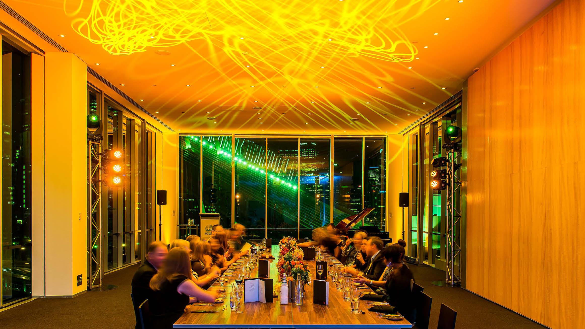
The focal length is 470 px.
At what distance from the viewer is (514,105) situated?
7035 millimetres

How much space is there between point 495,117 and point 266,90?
4630mm

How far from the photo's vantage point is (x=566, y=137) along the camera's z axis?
5.61 m

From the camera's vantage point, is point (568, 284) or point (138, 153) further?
point (138, 153)

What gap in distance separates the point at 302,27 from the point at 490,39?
112 inches

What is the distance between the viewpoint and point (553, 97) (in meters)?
5.94

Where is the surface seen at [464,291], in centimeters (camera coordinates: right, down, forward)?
(323, 239, 882)

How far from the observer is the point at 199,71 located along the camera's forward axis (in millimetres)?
8633

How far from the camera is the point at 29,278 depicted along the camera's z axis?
7.54 meters

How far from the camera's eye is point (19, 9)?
19.7 feet

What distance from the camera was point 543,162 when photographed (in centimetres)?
616

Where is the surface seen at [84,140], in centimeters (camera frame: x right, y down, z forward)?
(-368, -42, 835)

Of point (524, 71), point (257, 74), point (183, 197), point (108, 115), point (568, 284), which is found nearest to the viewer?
point (568, 284)

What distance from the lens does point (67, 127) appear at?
781cm

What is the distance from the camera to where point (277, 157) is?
55.5ft

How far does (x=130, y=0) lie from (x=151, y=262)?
10.4 feet

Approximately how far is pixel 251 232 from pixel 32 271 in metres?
9.52

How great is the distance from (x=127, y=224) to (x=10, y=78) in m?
5.88

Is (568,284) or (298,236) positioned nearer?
(568,284)

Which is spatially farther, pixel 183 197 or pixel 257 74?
pixel 183 197

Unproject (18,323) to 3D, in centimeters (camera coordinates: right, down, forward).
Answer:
(-355, 206, 611)

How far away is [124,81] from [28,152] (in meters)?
2.52

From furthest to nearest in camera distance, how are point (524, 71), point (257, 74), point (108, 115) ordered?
1. point (108, 115)
2. point (257, 74)
3. point (524, 71)
